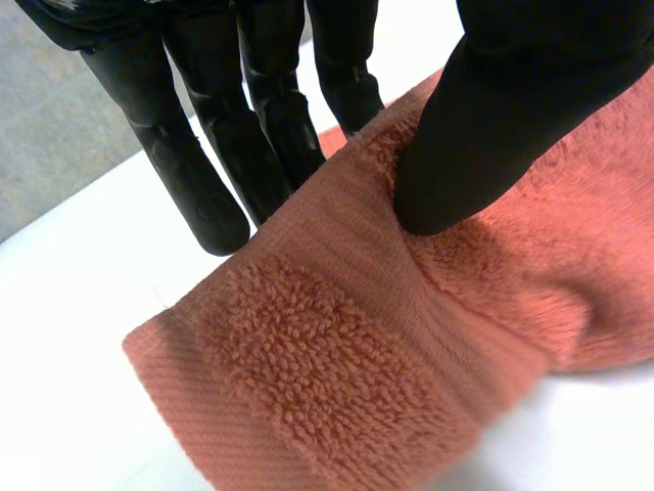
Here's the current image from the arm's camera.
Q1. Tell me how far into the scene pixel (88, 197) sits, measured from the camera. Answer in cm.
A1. I'd estimate 55.6 cm.

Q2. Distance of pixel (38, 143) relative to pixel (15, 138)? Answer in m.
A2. Best guess: 0.025 m.

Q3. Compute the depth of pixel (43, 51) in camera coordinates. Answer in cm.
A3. It's roughly 51.9 cm from the lens.

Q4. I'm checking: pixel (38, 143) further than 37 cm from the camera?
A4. Yes

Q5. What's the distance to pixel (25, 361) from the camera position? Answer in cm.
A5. Pixel (25, 361) sits about 31.7 cm away.

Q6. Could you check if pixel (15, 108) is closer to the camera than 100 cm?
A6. Yes

